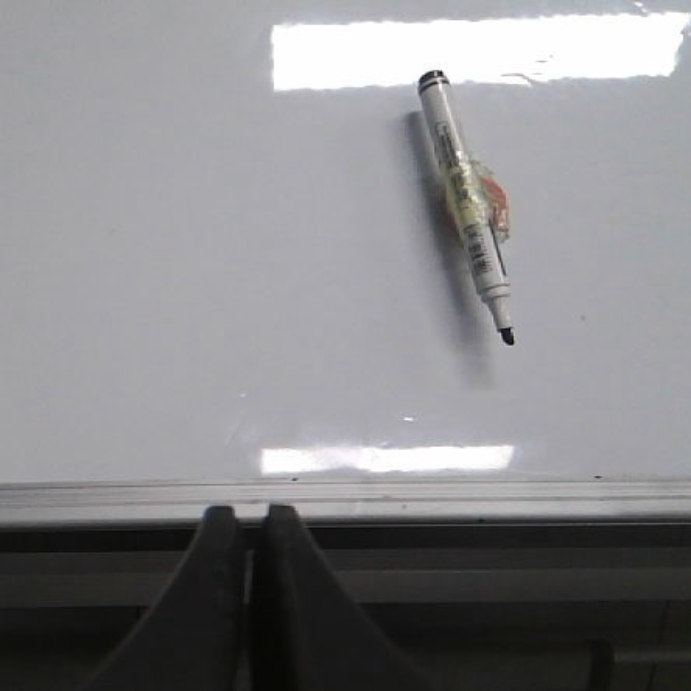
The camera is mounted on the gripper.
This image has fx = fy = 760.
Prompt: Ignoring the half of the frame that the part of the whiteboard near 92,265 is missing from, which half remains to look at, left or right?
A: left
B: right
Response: A

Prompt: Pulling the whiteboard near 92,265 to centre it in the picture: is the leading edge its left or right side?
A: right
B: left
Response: A

